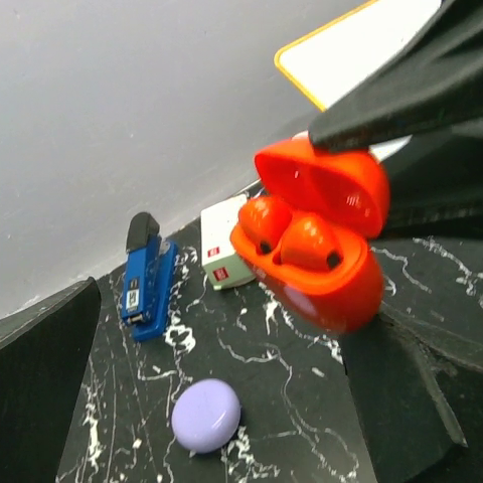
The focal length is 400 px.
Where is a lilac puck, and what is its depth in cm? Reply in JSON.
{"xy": [204, 418], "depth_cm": 26.0}
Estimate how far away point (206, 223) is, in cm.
42.5
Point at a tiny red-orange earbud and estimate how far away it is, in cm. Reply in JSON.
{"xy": [265, 215], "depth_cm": 11.0}
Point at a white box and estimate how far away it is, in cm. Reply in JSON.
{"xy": [227, 272], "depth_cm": 37.0}
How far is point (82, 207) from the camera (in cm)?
49.9
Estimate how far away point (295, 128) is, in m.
0.570
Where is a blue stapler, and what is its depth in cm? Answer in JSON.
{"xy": [151, 254], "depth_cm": 42.3}
